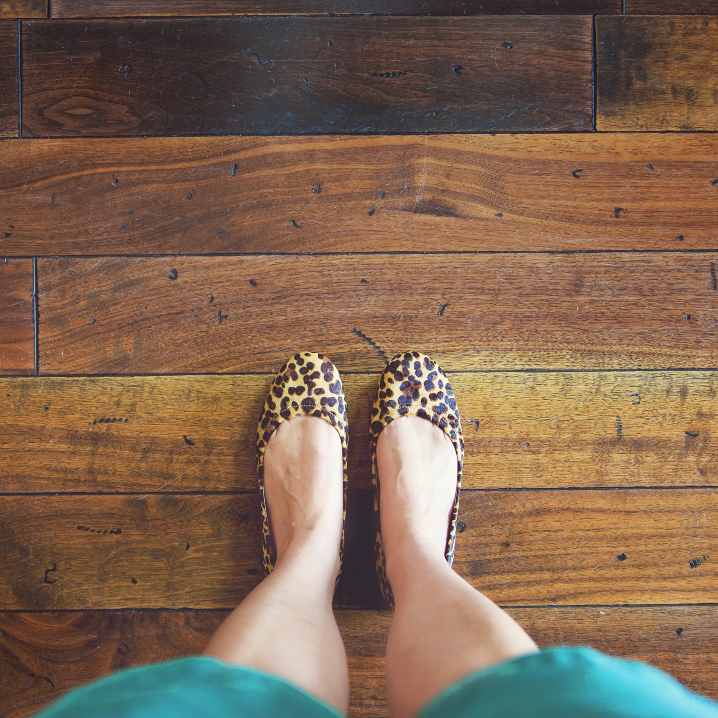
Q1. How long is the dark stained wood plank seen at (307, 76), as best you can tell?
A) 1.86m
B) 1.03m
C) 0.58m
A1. C) 0.58m

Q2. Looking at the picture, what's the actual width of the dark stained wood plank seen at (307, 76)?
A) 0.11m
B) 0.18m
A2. A) 0.11m

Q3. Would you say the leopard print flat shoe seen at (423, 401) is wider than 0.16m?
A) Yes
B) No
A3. B) No

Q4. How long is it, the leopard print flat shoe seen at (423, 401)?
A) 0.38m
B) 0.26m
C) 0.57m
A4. B) 0.26m

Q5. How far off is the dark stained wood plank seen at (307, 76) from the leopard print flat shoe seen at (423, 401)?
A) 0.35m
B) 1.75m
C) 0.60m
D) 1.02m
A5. A) 0.35m

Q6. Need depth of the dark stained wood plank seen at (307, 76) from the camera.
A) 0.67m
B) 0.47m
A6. A) 0.67m

